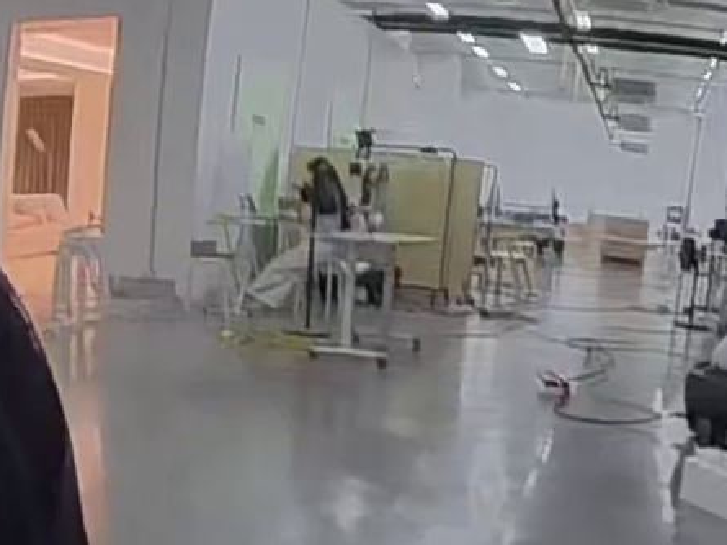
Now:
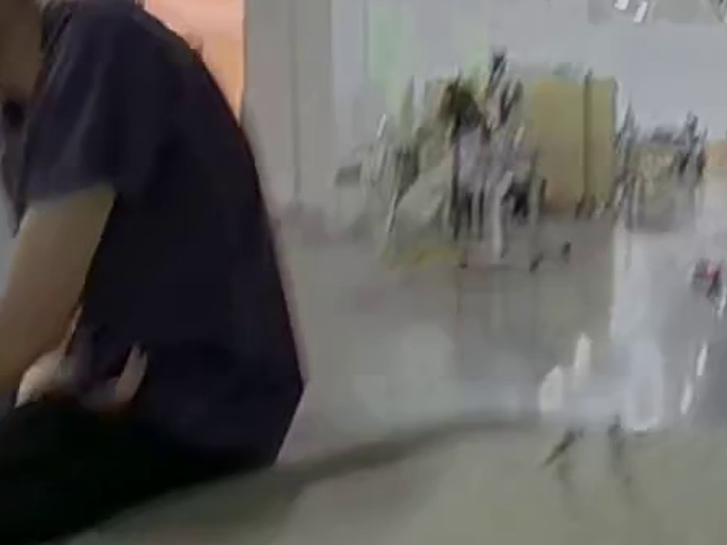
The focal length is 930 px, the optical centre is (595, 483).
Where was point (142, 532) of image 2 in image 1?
out of view
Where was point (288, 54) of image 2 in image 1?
[155, 115]
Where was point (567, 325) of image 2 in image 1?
[410, 438]
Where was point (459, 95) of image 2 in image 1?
[323, 172]
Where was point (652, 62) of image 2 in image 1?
[520, 140]
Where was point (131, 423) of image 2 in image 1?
out of view
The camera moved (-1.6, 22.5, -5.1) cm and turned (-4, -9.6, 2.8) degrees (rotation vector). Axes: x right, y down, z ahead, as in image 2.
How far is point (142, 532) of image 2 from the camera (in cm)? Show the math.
In image 1: out of view, so can't triangulate
Depth ≈ 74.9 cm
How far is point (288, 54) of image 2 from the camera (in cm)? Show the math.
In image 1: (155, 115)
Lens distortion: too large to triangulate
Depth ≈ 636.2 cm
